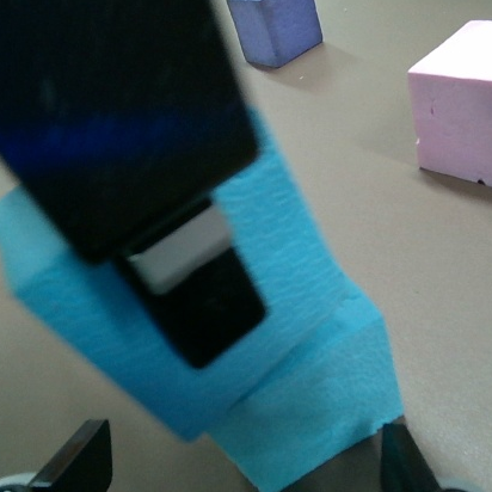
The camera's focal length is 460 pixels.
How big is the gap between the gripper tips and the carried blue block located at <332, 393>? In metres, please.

0.036

